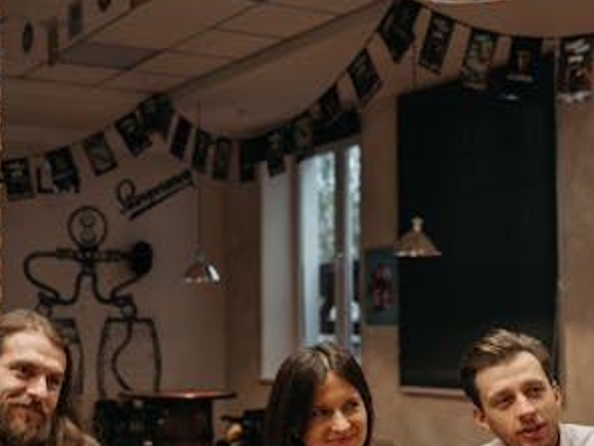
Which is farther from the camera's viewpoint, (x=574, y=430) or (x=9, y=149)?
(x=9, y=149)

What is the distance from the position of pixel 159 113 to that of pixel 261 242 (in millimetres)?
2835

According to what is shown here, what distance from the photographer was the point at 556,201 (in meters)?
7.21

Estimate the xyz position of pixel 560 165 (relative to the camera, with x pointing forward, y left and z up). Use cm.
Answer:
(720, -173, 36)

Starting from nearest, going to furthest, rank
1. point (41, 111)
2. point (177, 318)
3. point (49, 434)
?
1. point (49, 434)
2. point (41, 111)
3. point (177, 318)

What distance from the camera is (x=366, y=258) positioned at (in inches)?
351

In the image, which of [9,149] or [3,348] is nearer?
[3,348]

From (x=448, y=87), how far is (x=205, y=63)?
1.85 m

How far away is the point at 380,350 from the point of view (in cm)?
868

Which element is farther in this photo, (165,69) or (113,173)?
(113,173)

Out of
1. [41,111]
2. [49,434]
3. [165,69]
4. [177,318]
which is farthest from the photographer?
[177,318]

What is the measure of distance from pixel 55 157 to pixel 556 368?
148 inches

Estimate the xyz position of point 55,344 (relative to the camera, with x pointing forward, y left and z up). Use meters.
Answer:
(2.40, 0.56, -0.28)

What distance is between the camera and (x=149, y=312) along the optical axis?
10.6 m

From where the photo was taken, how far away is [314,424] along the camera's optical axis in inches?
91.5

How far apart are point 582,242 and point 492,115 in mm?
1197

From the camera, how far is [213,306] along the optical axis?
1093 centimetres

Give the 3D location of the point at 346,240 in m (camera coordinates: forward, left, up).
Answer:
(9.42, -0.43, -0.16)

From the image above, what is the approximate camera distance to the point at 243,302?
1066 cm

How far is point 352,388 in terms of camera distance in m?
2.33

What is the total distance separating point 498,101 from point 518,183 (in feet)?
1.99

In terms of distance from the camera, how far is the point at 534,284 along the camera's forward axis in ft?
24.0

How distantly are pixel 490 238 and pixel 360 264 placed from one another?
5.39ft
